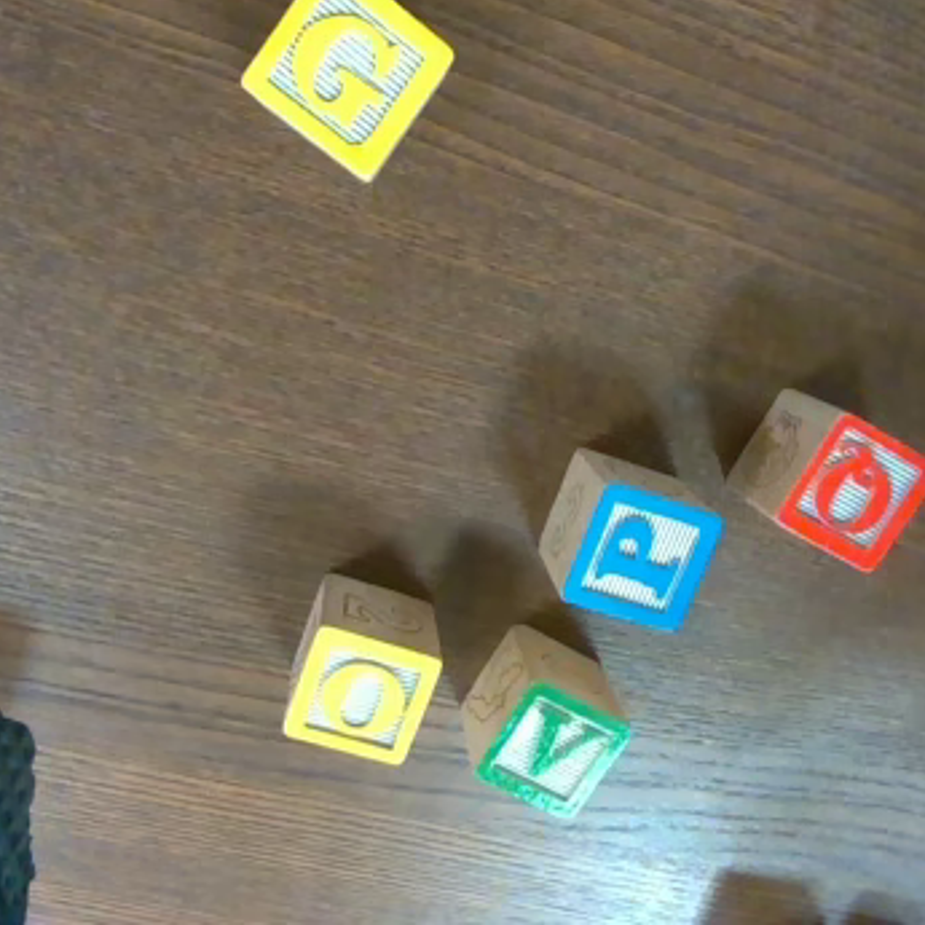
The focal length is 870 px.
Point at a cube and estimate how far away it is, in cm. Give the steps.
Position in the image: (347, 68)
Edge pixels: (284, 19), (413, 115)
Size in pixels = √((413 − 284)² + (115 − 19)²) = 161 px
Physical size ≈ 3.0 cm
Depth = focal length × physical size / size in pixels = 870 × 3.0 / 161 = 16.2 cm
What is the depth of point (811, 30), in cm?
20.3
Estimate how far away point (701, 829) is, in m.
0.259
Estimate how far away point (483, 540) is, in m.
0.228
